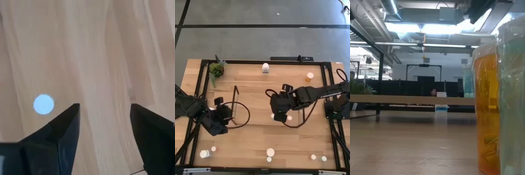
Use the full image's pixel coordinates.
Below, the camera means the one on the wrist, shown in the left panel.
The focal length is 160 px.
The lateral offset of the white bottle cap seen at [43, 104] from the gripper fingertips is 7.0cm left.
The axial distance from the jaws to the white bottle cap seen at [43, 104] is 9.3cm.
